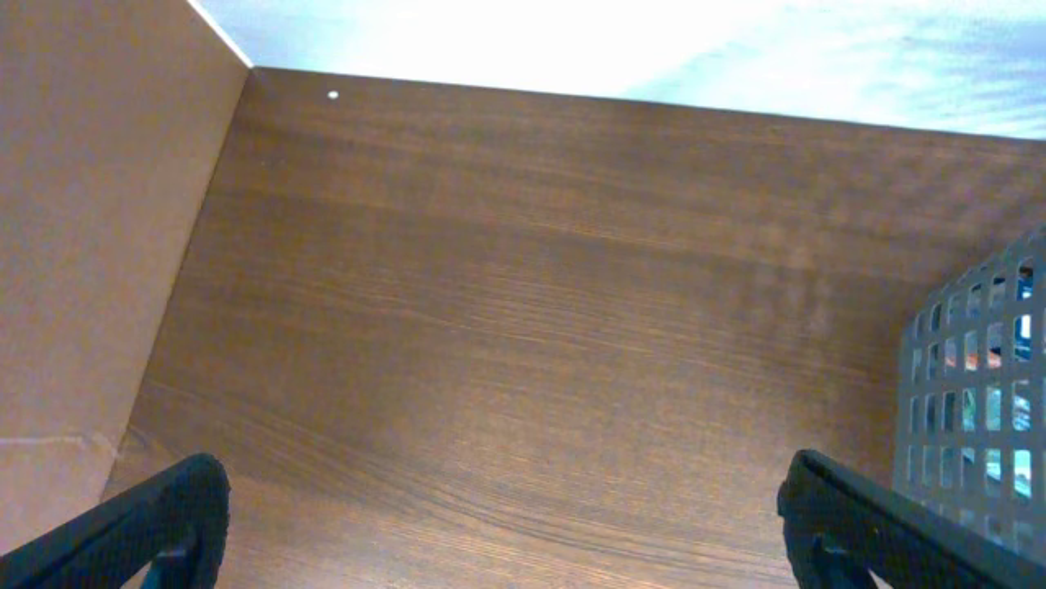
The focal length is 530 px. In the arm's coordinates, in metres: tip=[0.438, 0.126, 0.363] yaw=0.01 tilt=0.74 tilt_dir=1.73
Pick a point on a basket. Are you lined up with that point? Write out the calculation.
Basket: pixel (966, 408)
Going straight down, the gripper lands at: (578, 453)
Offset right in the image ≈ 0.250 m
Offset up in the image ≈ 0.031 m
Image right, in the arm's axes = (cos(yaw), sin(yaw)) = (cos(0.01), sin(0.01)) = (1.000, 0.010)
Image up, in the arm's axes = (-sin(yaw), cos(yaw)) = (-0.010, 1.000)
Move = offset right × image right + offset up × image up = 0.250 × (1.000, 0.010) + 0.031 × (-0.010, 1.000) = (0.250, 0.034) m
Goal = tip + move = (0.438, 0.126) + (0.250, 0.034) = (0.688, 0.160) m
Distance to move = √(0.250² + 0.034²) = 0.252 m
Lined up (within 0.02 m)? 0.252 ≥ 0.02, so no
